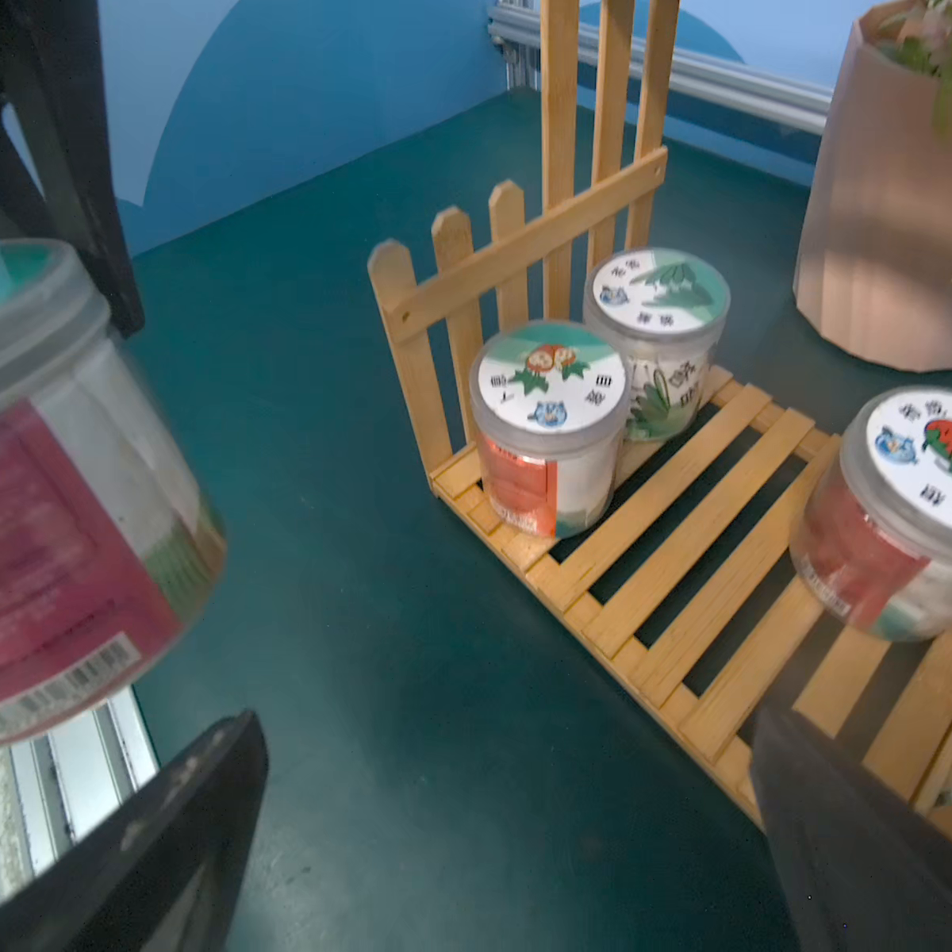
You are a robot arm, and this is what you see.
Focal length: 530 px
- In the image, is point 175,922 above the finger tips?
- No.
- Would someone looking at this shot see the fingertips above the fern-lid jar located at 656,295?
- No.
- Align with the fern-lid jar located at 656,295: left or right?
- Right, no doubt.
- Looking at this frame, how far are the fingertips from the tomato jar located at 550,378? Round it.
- About 8 in from the tomato jar located at 550,378.
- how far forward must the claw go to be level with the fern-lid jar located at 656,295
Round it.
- That'd be 10 in.
